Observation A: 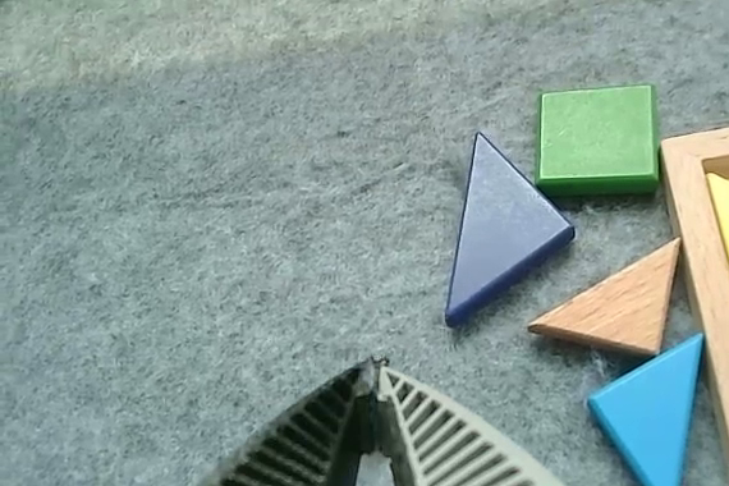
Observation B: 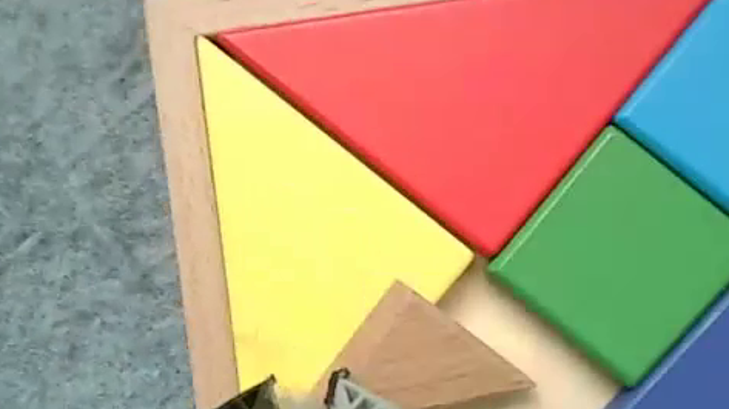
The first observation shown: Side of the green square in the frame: right.
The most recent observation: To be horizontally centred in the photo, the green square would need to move left.
